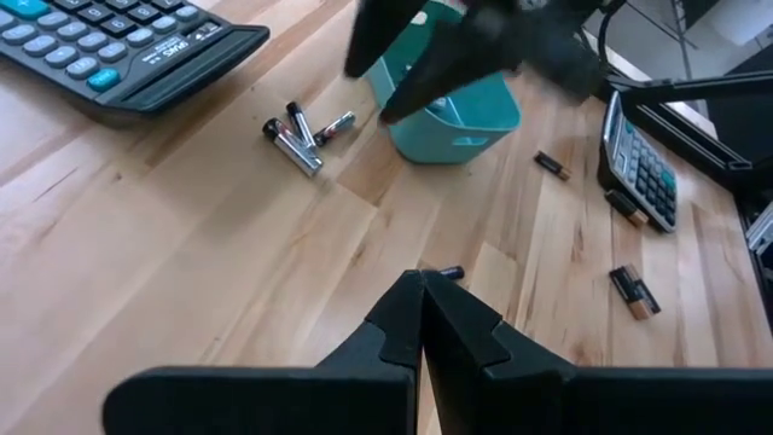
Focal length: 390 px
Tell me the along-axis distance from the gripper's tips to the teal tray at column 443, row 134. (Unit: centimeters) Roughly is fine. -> About 21 centimeters
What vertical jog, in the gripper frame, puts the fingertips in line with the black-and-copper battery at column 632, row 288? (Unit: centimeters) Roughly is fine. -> 12 centimeters down
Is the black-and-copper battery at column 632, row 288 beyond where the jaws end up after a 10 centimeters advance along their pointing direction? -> Yes
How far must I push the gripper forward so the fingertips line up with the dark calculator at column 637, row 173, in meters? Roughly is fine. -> About 0.33 meters
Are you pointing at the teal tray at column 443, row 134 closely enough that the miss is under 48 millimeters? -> Yes
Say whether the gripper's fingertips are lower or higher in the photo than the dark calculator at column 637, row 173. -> Lower
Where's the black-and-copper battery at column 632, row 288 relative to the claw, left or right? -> Right
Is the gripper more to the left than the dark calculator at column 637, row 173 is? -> Yes
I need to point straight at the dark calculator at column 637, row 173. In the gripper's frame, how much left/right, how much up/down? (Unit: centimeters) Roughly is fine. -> 27 centimeters right, 4 centimeters down
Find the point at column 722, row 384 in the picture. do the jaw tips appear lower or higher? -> Higher
